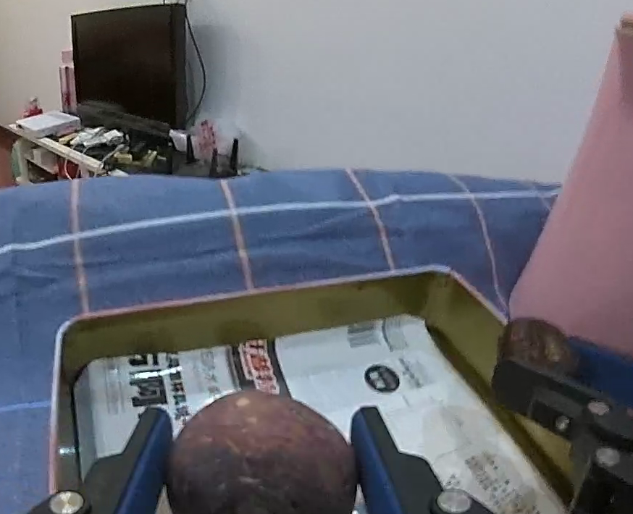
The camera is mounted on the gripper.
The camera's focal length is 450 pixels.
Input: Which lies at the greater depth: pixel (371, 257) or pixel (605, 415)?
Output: pixel (371, 257)
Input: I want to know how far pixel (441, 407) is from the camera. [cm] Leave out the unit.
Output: 21.2
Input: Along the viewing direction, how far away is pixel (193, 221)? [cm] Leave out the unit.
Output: 24.2
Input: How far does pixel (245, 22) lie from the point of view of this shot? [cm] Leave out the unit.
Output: 128.1
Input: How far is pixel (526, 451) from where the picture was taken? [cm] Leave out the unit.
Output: 18.6
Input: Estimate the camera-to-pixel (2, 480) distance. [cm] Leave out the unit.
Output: 13.5
